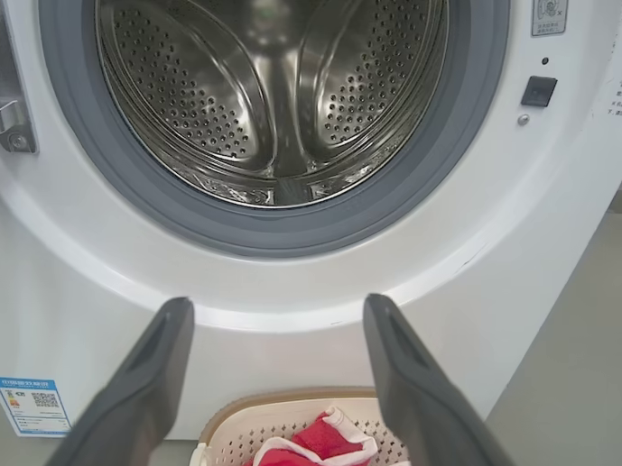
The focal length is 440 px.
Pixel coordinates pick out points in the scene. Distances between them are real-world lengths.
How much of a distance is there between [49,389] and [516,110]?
0.565 metres

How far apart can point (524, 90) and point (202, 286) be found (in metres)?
0.338

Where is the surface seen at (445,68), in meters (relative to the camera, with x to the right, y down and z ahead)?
(0.110, -0.135, 0.371)

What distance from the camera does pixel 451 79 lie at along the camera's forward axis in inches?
14.40

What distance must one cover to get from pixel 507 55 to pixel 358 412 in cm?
39.4

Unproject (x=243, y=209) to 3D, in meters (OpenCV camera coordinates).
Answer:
(-0.068, -0.024, 0.440)

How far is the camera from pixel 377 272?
1.486 ft

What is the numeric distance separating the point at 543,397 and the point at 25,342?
0.738 metres

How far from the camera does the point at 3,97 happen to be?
324mm

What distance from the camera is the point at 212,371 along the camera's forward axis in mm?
486

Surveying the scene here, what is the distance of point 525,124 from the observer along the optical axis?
0.380 m

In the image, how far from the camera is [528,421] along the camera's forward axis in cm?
67.7

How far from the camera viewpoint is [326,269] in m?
0.448

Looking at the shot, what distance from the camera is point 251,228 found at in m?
0.425

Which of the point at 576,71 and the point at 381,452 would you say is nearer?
the point at 576,71

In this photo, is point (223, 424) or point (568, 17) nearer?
point (568, 17)

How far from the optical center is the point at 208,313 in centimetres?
45.6

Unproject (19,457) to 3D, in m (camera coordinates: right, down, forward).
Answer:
(-0.374, 0.290, 0.530)

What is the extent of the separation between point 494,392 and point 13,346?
1.807 feet

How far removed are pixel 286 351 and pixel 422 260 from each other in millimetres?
172
